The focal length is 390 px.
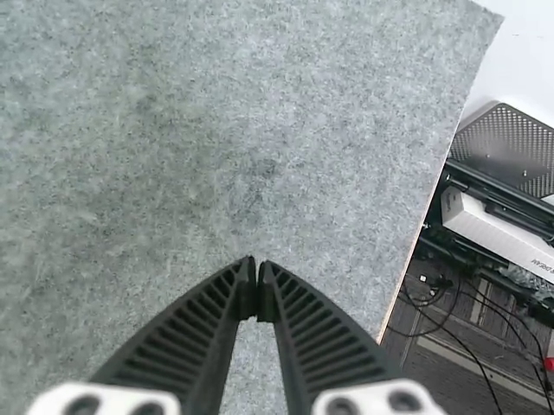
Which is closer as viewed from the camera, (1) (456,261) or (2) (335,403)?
(2) (335,403)

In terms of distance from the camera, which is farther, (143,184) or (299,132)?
(299,132)

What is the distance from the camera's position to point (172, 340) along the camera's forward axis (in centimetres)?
9.6

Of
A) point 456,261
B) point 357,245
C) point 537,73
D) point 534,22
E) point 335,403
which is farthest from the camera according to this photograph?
point 456,261

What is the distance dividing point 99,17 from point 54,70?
4.1cm

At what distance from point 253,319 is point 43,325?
10.1 cm

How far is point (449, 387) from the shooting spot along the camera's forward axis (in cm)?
102.8

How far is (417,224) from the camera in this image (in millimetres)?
245

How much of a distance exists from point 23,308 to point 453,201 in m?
0.911

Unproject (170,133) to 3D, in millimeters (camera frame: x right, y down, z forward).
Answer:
(-58, -39, 222)

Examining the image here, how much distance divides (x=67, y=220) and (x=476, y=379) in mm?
1159

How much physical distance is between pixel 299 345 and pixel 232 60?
0.192 m

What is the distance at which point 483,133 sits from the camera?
2.547 ft

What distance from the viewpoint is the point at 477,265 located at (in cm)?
102.7

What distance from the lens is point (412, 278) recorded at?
1.067 meters

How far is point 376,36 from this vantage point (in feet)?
0.872

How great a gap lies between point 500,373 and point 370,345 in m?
1.220

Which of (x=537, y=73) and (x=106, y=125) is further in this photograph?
(x=537, y=73)

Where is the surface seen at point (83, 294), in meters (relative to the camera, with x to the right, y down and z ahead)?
(-0.094, 0.045, 0.195)

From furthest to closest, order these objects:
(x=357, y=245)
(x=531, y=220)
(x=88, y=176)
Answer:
1. (x=531, y=220)
2. (x=357, y=245)
3. (x=88, y=176)

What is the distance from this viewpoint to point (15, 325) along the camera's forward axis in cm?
18.6

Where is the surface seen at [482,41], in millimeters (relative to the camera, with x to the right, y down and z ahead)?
(151, -117, 285)

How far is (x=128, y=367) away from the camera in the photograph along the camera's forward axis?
0.086 m
